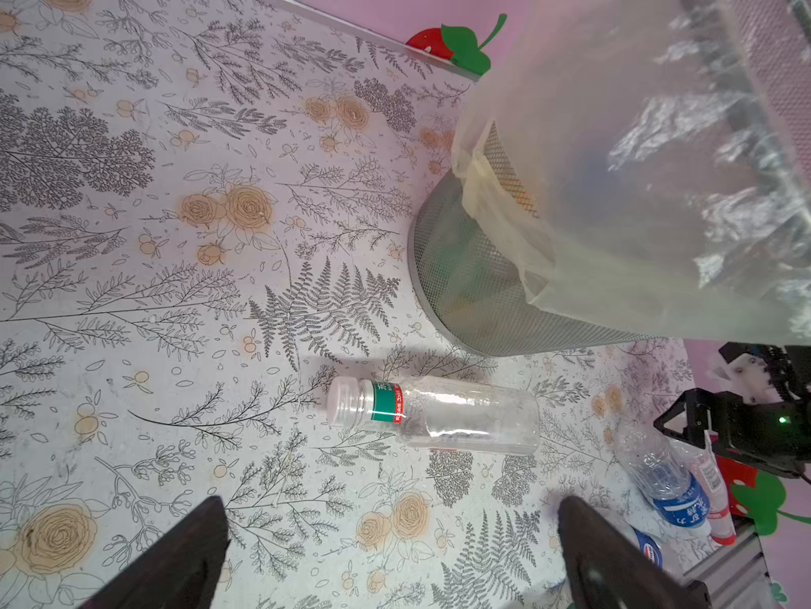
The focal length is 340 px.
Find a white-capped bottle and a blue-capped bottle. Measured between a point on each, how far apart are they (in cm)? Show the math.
White-capped bottle: pixel (442, 413), depth ≈ 28.9 cm
Blue-capped bottle: pixel (661, 476), depth ≈ 41.8 cm
Gap across the image ≈ 30.7 cm
Depth gap = 41.8 − 28.9 = 12.9 cm
Straight-line distance = √(gap across the image² + depth gap²) = √(30.7² + 12.9²) = 33.3 cm
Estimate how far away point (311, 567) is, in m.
0.277
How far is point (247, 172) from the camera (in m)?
0.322
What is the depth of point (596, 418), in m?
0.456
